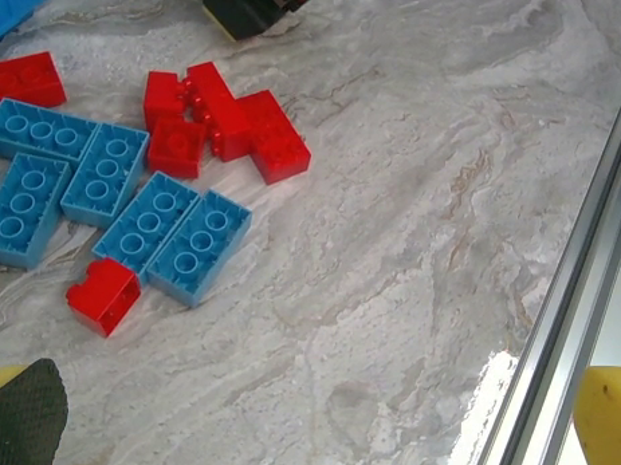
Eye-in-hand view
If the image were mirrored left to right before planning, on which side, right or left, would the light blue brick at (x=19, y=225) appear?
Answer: Right.
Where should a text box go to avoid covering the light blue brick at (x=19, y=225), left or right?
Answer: Right.
